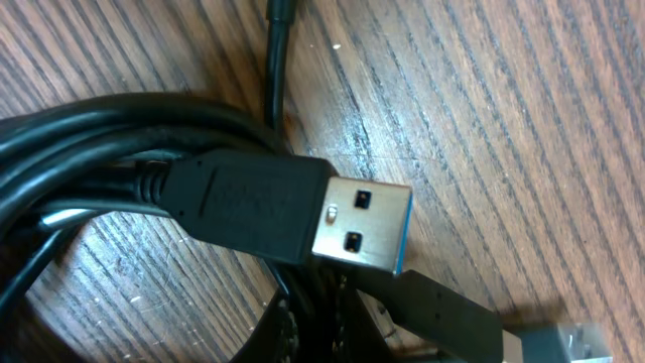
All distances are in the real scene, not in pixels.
### How far is the spot at (497, 124) from the spot at (34, 21)? Answer in a sentence.
It's about 11.7 cm.

### Estimate the true distance between the spot at (481, 229) and the spot at (479, 20). Tell me briefly.
roughly 5.9 cm

### I'd like the distance from the camera to the spot at (479, 20). Tell me briefly.
8.4 cm, roughly.

### How far is the spot at (431, 21) from where the picture was taken? Tell me briefly.
8.3 cm, roughly.

### Camera distance of the spot at (482, 328)? Tell me briefly.
Looks like 8.7 cm.

### How far back from the lens is the spot at (481, 229)? Tell me briefly.
About 10.0 cm from the camera.

### Please report the distance between the lens and the spot at (51, 244). Answer in a sentence.
The depth is 8.2 cm.

### depth of the spot at (34, 21)
Tell me briefly.
Close to 7.2 cm.

